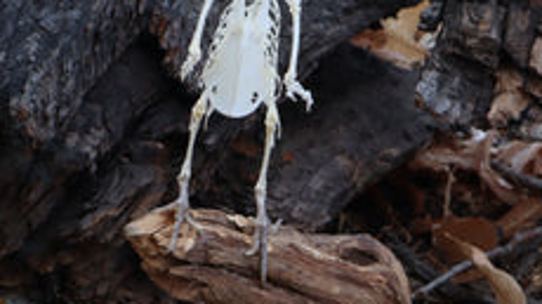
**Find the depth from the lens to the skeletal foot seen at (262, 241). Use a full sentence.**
The skeletal foot seen at (262, 241) has a depth from the camera of 37.4 cm.

